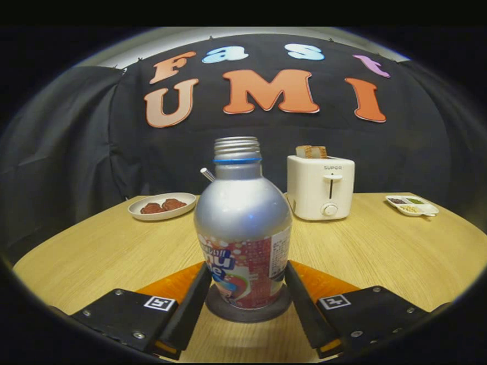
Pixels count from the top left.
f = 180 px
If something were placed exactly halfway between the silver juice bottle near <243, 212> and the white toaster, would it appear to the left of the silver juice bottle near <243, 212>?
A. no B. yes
A. no
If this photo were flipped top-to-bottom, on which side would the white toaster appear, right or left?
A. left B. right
B. right
